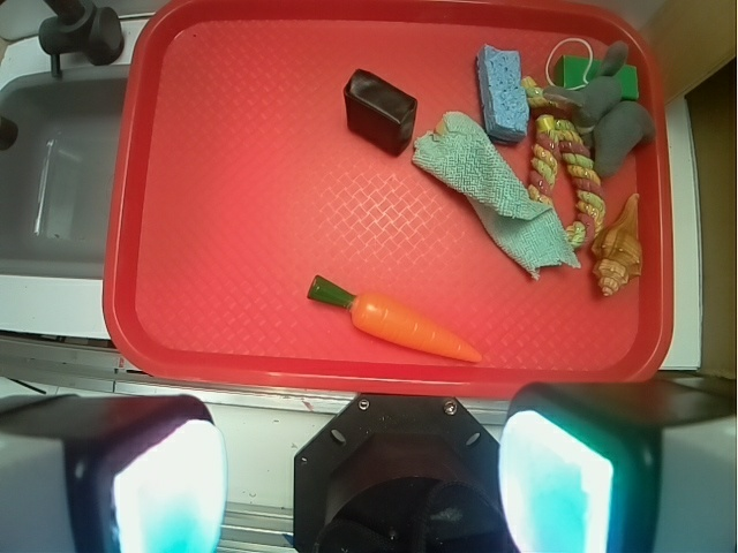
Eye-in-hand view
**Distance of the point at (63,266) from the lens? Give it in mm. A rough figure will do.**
305 mm.

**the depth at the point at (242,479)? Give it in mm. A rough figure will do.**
283 mm.

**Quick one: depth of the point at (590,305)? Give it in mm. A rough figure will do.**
287 mm.

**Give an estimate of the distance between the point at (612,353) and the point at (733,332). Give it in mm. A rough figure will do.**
99 mm.

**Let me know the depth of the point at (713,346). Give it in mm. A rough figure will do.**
281 mm.

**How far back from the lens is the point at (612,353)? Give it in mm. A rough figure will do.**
284 mm.

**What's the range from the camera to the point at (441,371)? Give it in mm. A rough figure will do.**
279 mm.

